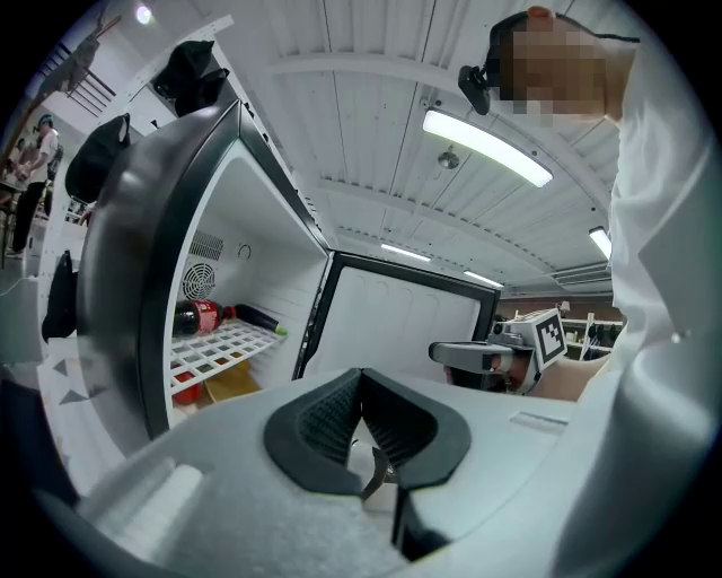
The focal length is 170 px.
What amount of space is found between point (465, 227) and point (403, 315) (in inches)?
121.14

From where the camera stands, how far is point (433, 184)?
208.9 centimetres

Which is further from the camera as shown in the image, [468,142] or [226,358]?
[468,142]

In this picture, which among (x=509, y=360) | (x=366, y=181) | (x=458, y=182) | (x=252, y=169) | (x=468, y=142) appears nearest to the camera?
(x=252, y=169)

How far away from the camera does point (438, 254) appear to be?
14.646ft

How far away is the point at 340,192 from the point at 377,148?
1.09 meters

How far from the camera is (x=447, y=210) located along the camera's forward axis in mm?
2560

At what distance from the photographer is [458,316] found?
1.114 ft

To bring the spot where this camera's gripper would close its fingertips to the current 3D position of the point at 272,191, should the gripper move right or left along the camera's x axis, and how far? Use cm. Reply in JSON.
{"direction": "left", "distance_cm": 10.1}

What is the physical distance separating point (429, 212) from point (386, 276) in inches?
109.56

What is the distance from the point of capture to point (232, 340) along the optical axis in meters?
0.28

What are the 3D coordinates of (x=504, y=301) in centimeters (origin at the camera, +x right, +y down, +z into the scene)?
(486.4, 54.8, 474.4)

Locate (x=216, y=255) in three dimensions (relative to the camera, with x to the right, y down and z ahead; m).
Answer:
(-0.319, -0.066, 0.305)

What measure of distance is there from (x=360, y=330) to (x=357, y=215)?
3.67 metres

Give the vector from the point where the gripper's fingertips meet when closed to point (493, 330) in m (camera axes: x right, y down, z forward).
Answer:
(0.205, 0.018, 0.119)

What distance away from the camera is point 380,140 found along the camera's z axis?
163.3 centimetres

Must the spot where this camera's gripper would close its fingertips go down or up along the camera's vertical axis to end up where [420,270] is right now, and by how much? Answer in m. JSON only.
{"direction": "up", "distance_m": 0.089}

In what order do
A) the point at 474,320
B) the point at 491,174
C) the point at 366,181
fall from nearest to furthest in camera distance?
the point at 474,320, the point at 491,174, the point at 366,181

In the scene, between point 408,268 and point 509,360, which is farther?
point 408,268

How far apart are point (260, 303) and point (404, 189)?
2.70 metres

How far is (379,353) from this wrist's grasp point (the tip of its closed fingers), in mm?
299

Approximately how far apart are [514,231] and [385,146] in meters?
2.55

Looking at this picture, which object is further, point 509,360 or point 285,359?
point 285,359

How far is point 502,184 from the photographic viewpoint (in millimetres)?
1547

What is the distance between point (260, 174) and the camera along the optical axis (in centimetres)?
12.6

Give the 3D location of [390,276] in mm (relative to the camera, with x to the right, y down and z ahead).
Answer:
(71, -23, 400)

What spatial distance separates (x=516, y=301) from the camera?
4370 mm
